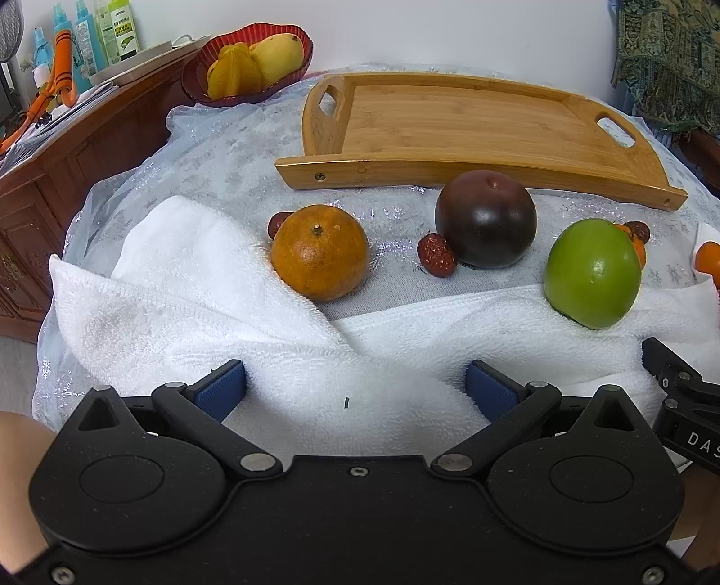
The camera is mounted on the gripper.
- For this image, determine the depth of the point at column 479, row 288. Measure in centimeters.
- 19 cm.
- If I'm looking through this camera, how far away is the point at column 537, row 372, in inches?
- 6 in.
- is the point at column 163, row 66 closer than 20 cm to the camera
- No.
